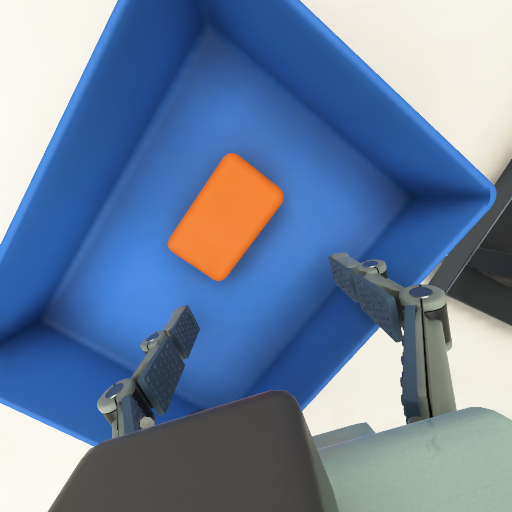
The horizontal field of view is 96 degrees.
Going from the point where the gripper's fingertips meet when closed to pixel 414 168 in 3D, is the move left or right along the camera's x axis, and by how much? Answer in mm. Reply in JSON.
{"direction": "right", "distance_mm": 105}

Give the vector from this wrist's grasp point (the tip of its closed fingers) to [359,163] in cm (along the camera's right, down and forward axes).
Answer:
(8.2, -11.0, 2.2)

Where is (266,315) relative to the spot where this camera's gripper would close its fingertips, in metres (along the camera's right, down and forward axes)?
(0.006, 0.025, 0.053)

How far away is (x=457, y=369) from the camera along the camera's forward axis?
249 mm

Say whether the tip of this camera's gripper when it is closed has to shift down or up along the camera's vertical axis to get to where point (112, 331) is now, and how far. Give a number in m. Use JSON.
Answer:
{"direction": "down", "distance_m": 0.041}

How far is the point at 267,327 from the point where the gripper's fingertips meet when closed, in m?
0.068

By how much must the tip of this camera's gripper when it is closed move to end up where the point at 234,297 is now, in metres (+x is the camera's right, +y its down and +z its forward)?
(-0.025, 0.007, 0.048)

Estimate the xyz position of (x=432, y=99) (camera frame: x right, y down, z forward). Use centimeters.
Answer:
(14.4, -12.7, 18.5)

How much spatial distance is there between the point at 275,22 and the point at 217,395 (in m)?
0.304

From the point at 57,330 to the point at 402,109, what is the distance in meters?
0.320

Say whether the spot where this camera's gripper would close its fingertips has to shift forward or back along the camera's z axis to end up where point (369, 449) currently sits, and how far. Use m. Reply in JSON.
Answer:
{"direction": "back", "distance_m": 0.131}

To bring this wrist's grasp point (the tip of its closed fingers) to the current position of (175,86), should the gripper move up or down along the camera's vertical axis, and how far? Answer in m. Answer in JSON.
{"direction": "up", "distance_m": 0.162}

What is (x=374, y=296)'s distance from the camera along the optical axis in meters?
0.111

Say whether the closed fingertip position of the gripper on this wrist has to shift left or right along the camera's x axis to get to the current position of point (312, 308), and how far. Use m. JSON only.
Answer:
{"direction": "right", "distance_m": 0.050}

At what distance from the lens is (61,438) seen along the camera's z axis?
258 millimetres

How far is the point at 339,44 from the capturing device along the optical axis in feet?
0.365

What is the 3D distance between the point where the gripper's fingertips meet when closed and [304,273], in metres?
0.062

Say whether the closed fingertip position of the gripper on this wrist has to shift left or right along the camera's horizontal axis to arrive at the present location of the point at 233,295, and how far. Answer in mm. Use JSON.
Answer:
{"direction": "left", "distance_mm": 26}

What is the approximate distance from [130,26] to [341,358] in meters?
0.226

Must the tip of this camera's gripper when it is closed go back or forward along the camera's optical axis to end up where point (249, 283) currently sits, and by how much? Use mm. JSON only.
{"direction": "forward", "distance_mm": 45}
